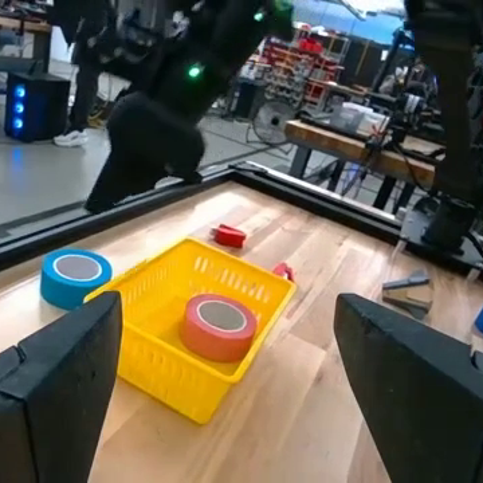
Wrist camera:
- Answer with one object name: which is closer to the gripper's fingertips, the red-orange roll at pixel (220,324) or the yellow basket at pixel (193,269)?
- the red-orange roll
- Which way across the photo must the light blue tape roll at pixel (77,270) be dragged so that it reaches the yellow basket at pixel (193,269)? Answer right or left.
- right
